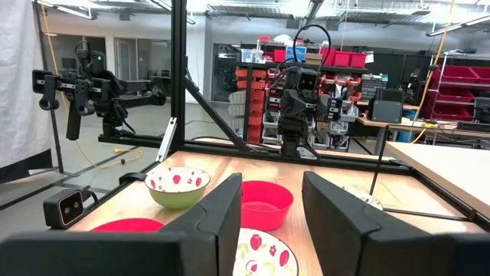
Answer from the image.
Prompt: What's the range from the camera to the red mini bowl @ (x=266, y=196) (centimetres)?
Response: 49.9

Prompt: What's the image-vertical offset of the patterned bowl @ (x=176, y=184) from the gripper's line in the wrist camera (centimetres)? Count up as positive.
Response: -21.5

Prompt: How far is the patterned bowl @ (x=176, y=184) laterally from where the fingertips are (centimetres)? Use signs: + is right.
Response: -15.9

